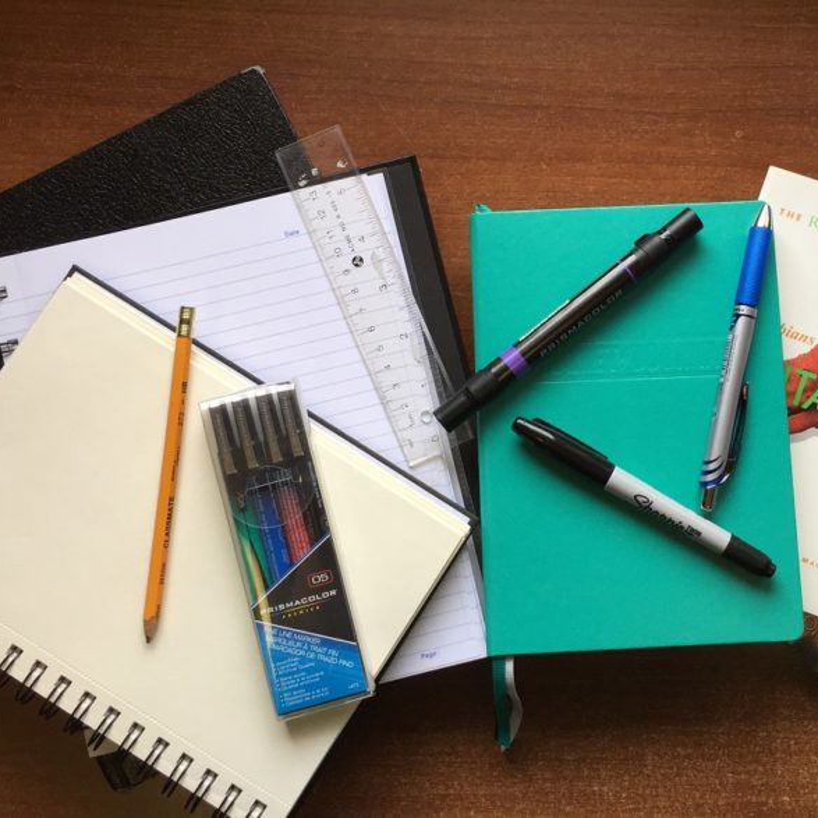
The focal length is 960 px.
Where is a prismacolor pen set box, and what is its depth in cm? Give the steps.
Location: (284, 551)
Opposite edges: (245, 392), (323, 704)
Span in the image = sqrt((323 - 245)^2 + (704 - 392)^2) = 322 px
True span: about 13.9 cm
Distance = focal length * true span / span in the image = 960 * 13.9 / 322 = 41.4 cm
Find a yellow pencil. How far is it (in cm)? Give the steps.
Location: (167, 471)
Opposite edges: (148, 641), (187, 307)
Span in the image = sqrt((187 - 148)^2 + (641 - 307)^2) = 336 px
True span: about 14.7 cm
Distance = focal length * true span / span in the image = 960 * 14.7 / 336 = 42.0 cm
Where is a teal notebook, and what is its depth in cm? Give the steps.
Location: (638, 428)
Opposite edges: (605, 211), (647, 645)
Span in the image = sqrt((647 - 605)^2 + (645 - 211)^2) = 436 px
True span: about 19.8 cm
Distance = focal length * true span / span in the image = 960 * 19.8 / 436 = 43.6 cm
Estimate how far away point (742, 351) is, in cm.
43.1
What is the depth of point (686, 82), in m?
0.478
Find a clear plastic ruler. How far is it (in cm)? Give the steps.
Location: (369, 290)
Opposite edges: (308, 137), (448, 463)
Span in the image = sqrt((448 - 308)^2 + (463 - 137)^2) = 355 px
True span: about 16.7 cm
Distance = focal length * true span / span in the image = 960 * 16.7 / 355 = 45.2 cm
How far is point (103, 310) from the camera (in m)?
0.434
